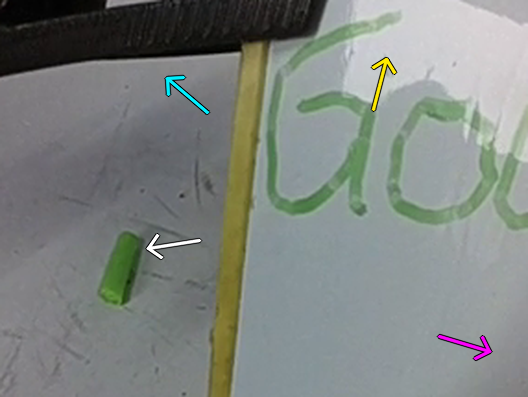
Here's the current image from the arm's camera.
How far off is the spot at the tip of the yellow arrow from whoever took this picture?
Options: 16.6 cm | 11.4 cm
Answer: 11.4 cm
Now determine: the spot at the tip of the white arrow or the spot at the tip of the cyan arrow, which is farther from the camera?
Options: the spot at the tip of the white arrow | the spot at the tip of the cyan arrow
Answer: the spot at the tip of the cyan arrow
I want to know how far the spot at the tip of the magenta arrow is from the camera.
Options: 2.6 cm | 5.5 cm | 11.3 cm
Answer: 11.3 cm
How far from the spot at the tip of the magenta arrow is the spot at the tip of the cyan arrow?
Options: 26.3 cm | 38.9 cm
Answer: 38.9 cm
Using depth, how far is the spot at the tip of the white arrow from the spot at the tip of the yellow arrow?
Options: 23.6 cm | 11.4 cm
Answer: 23.6 cm
